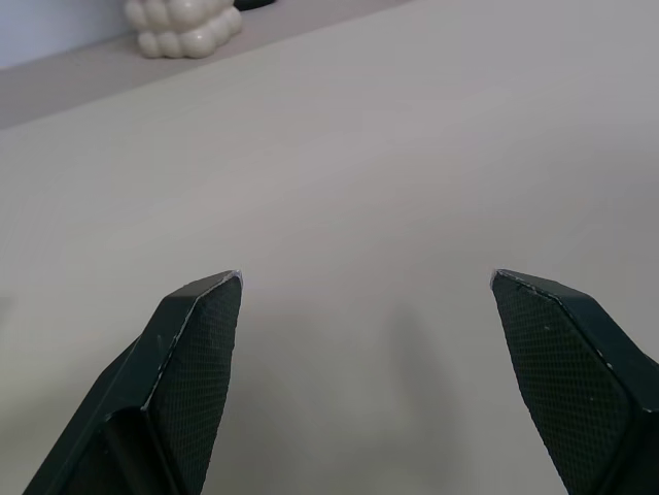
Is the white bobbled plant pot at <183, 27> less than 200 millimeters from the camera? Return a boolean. False
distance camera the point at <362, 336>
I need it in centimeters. 14.5 centimeters.
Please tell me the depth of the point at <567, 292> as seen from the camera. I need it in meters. 0.076 meters.
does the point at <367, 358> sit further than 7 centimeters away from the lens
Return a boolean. True
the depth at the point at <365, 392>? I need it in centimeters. 13.0 centimeters.
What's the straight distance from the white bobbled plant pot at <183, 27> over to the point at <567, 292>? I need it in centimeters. 43.2 centimeters.
